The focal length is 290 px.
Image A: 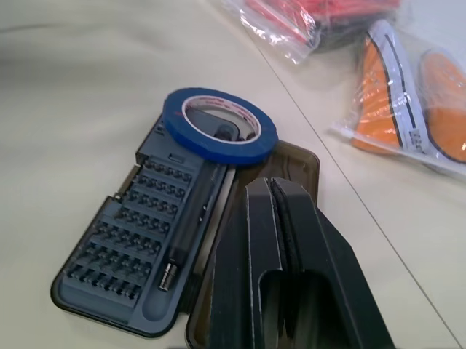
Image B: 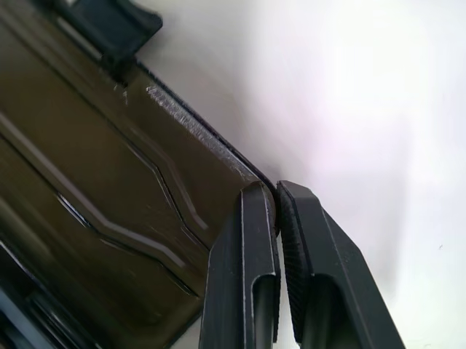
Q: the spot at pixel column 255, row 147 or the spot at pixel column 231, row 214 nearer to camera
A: the spot at pixel column 231, row 214
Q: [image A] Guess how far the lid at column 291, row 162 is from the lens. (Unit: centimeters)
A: about 29 cm
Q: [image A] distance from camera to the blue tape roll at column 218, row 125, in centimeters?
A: about 28 cm
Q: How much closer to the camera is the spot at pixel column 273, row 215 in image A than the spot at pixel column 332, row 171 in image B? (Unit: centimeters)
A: 4 cm
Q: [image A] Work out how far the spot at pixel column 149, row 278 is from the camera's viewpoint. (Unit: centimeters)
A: about 19 cm
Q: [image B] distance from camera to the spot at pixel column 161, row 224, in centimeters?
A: about 10 cm
